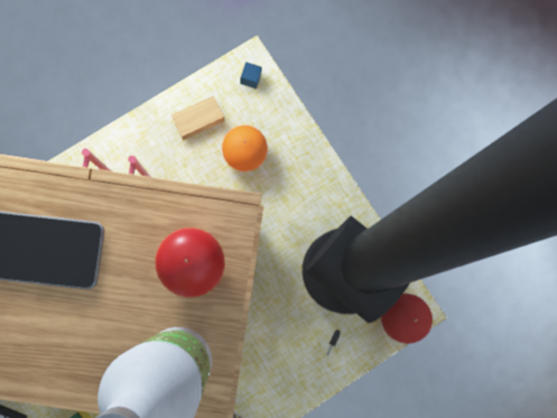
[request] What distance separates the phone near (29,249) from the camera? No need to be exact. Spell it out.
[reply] Fifty-six centimetres
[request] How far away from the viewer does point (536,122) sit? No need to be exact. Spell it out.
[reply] Thirty-two centimetres
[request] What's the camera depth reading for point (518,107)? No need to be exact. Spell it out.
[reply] One hundred eighty-two centimetres
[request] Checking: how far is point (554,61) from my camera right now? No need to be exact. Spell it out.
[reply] One hundred eighty-five centimetres
